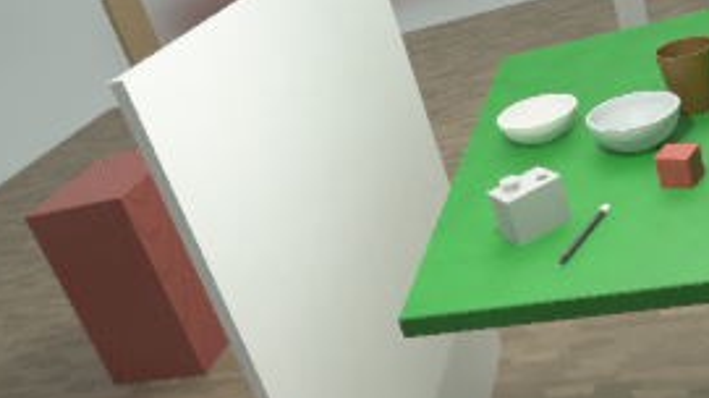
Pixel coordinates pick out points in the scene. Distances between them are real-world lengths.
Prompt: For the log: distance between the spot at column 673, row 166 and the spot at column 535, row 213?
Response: 189 millimetres

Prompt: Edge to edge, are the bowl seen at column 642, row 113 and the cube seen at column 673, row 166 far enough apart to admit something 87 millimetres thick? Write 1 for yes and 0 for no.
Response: 0

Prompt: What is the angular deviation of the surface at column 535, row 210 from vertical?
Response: 0 deg

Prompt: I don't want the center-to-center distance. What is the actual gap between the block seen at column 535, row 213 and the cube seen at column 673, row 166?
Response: 124 millimetres

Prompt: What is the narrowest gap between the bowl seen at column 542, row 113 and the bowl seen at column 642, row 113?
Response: 52 millimetres

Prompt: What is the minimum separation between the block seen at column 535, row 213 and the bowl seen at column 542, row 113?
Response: 200 millimetres

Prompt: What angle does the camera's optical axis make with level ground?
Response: 22 deg

